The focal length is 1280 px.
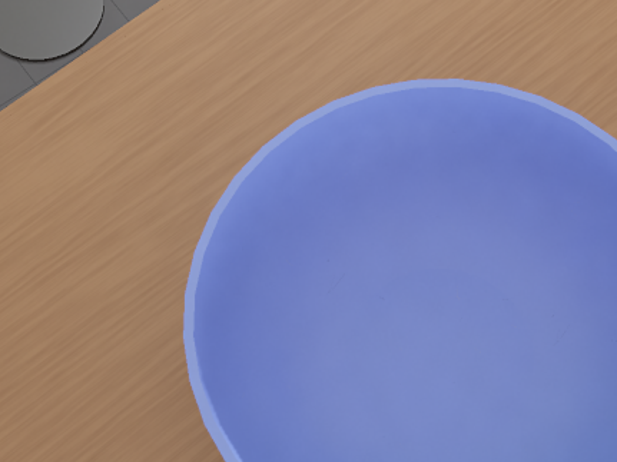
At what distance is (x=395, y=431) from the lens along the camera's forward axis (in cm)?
41.7

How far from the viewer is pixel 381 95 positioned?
41.1 centimetres

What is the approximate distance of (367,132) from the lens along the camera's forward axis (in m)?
0.424

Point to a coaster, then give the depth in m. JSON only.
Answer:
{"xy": [43, 9], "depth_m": 1.077}

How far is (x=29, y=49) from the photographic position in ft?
3.488

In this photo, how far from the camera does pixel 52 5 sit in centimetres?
107.9

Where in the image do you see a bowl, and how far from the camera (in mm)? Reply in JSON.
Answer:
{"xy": [447, 322], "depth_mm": 430}

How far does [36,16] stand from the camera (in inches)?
42.32

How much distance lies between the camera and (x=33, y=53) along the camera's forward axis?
1061 millimetres

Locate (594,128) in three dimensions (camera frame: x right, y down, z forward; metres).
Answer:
(0.091, -0.033, 0.402)

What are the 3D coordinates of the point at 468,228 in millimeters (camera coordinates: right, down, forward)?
(55, -1, 440)

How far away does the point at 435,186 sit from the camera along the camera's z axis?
0.438m
